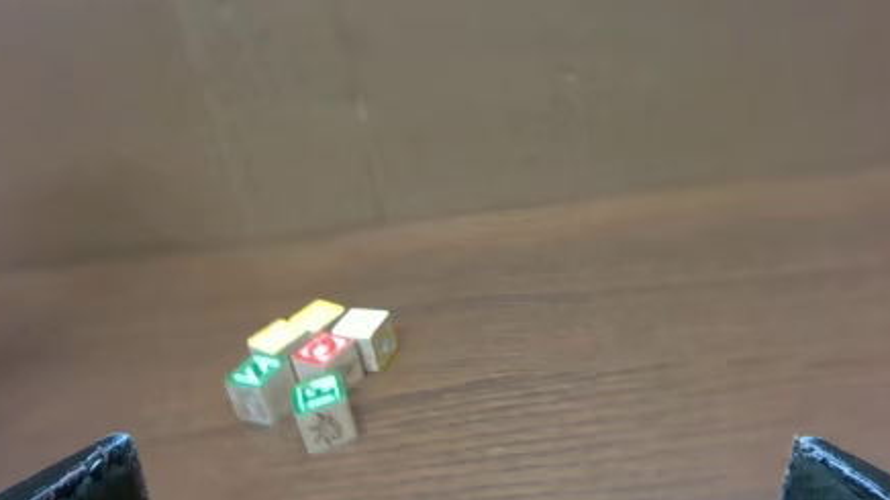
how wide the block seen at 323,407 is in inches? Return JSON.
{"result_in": 1.1}
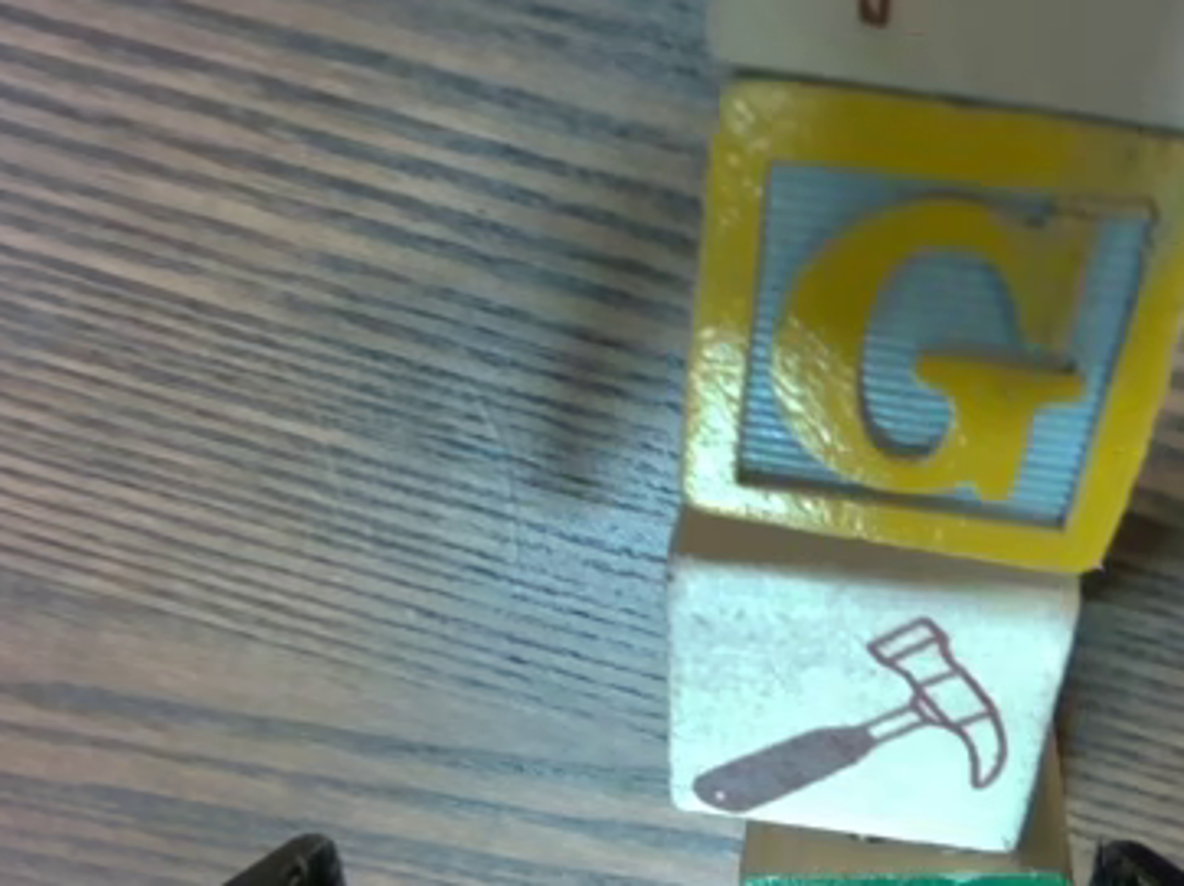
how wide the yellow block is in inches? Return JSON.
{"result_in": 1.1}
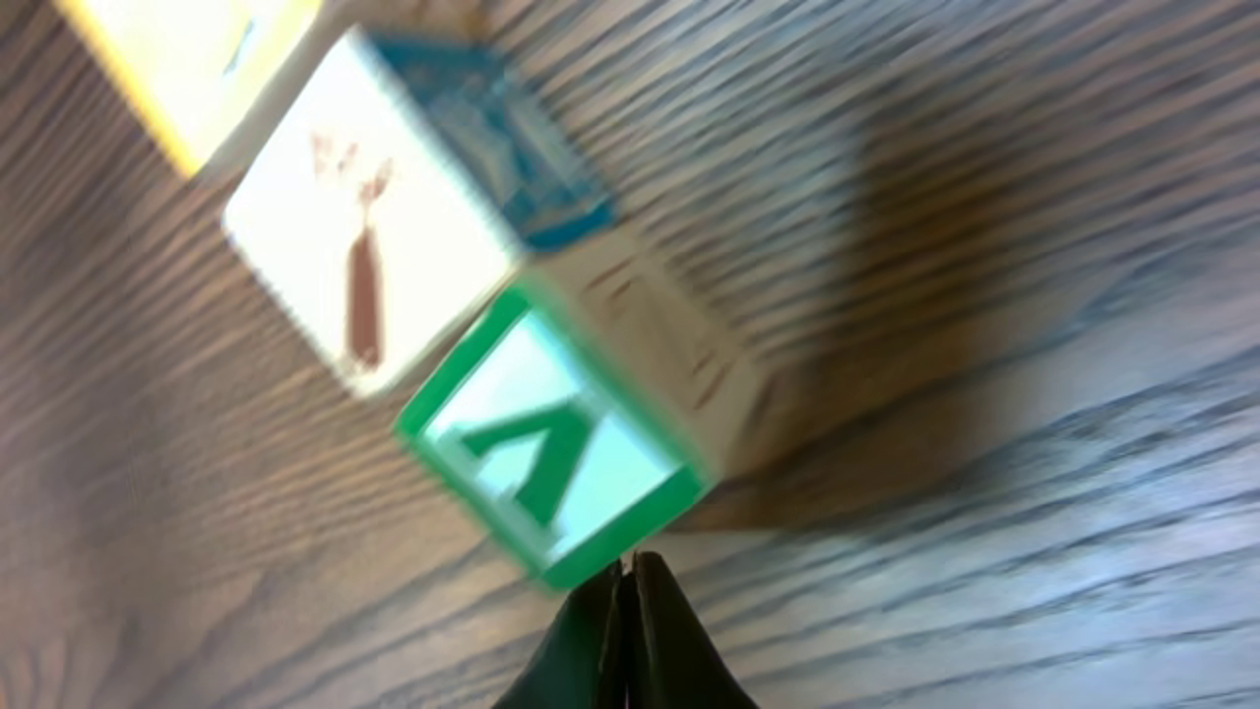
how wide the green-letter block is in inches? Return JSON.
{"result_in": 1.2}
